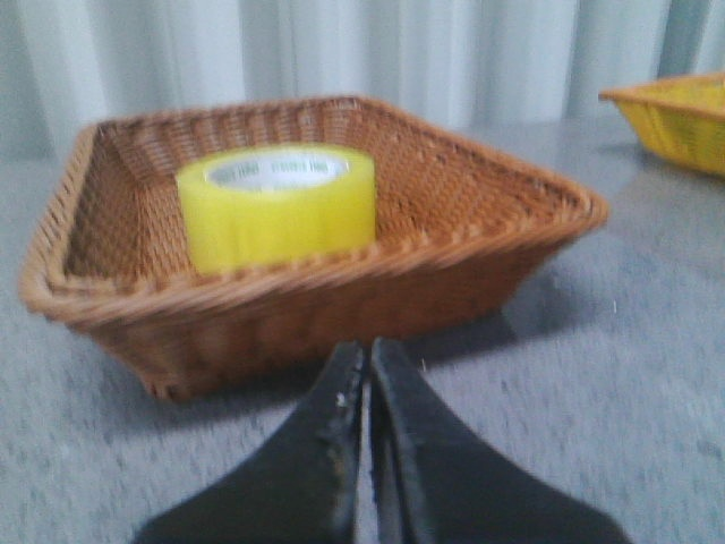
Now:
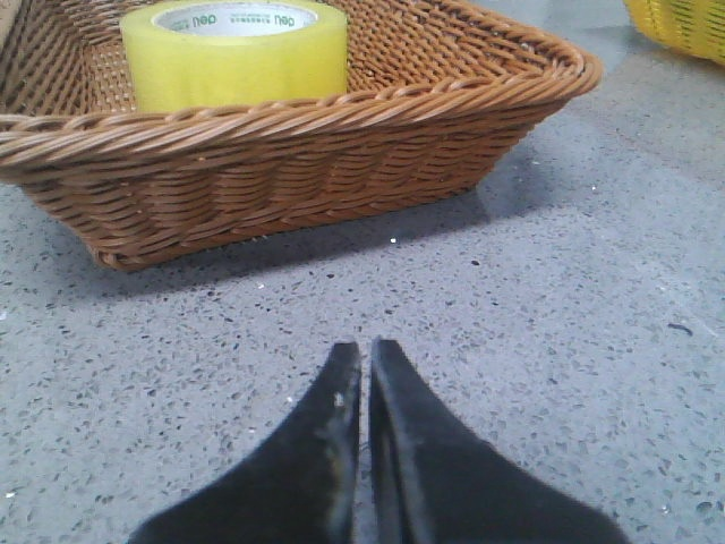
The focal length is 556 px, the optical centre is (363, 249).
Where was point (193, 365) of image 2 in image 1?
hidden
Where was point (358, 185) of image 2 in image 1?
[389, 317]
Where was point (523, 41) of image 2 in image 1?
[535, 183]
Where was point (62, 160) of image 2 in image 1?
[135, 321]
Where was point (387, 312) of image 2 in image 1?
hidden
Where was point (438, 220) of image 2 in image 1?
[467, 345]
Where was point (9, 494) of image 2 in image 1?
out of view
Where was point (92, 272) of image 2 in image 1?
[145, 403]
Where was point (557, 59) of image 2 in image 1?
[567, 200]
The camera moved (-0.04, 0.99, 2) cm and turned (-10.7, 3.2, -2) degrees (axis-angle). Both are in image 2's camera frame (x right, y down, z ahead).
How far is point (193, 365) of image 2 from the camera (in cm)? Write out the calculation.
Same point in image 1: hidden, so can't triangulate
Depth: about 17.6 cm
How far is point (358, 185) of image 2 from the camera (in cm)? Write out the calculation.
Same point in image 1: (389, 317)
Lens distortion: small
With the camera's turn undone = (389, 317) rotated by (10.7, -3.2, 2) degrees = (357, 213)
Shift in y = 213 - 185 = 28 px
Pixels from centre = 213 - 249 = -36 px
Depth = (focal length * move down - pixels from centre * move ahead) / shift = (556 * 0.99 - (-36) * 2) / 28 = (550.44 - (-72)) / 28 = 622.44 / 28 = 22.2 cm
